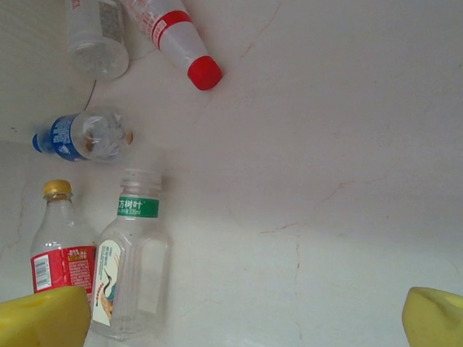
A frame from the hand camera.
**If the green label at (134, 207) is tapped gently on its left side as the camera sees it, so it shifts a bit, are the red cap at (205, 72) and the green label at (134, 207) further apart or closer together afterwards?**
Closer together.

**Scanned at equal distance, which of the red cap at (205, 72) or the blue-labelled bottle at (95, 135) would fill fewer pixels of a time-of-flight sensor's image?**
The red cap.

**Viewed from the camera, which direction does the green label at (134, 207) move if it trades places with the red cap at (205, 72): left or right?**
Right.

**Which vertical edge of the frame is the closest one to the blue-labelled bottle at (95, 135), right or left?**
Left.

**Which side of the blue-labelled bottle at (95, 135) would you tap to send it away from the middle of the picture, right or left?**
Right.

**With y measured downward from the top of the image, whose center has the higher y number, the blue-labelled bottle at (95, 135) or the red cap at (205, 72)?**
The blue-labelled bottle.

